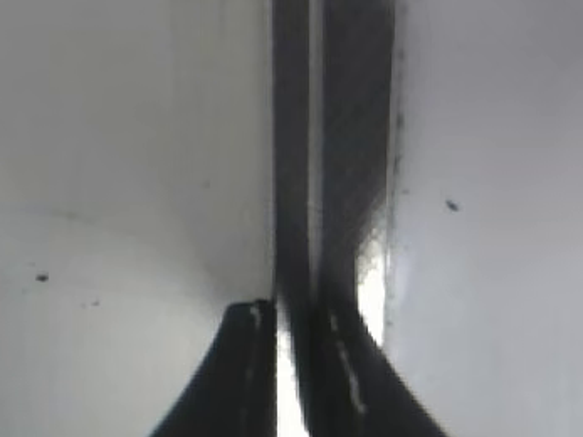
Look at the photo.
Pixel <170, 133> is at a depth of 0.117m.
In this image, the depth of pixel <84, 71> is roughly 0.112m.
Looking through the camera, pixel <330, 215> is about 0.122m away.
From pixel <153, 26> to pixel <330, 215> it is 0.038m.
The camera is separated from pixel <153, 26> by 0.109m.
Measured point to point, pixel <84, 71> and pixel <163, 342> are 0.046m apart.
